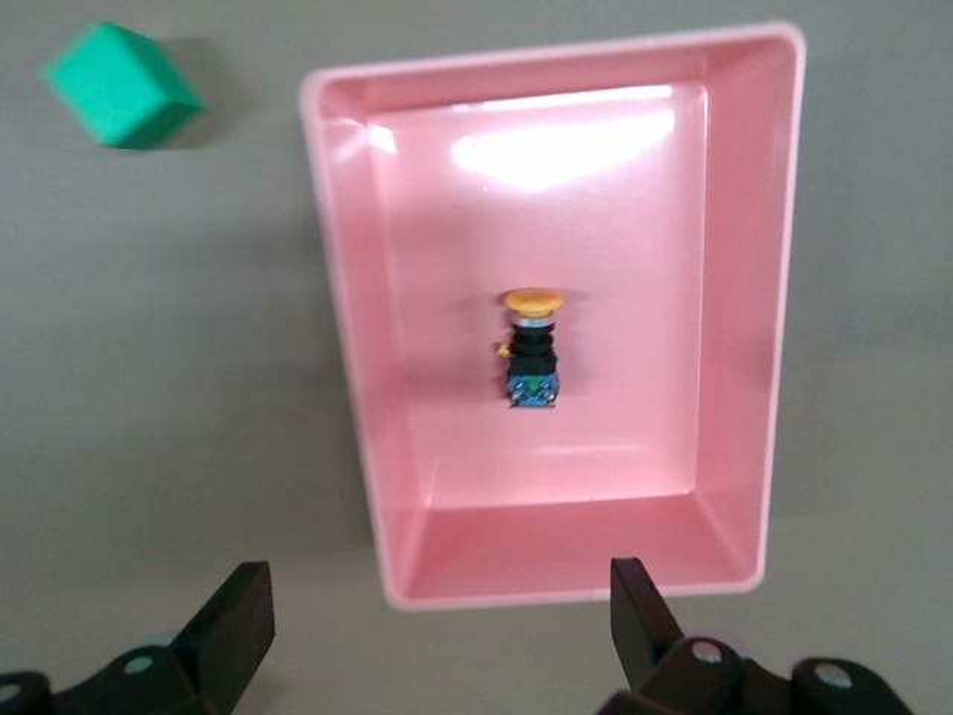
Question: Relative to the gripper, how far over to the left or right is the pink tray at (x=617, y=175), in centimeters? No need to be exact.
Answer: 10 cm to the right, roughly.

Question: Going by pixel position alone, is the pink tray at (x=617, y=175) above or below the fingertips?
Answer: In the 2D image, the pink tray at (x=617, y=175) is above the fingertips.

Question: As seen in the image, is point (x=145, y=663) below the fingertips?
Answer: Yes.

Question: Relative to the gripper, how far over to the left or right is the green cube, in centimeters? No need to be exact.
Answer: 20 cm to the left, roughly.

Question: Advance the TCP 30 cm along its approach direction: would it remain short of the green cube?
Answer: no

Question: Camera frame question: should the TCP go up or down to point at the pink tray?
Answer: Nudge it up.

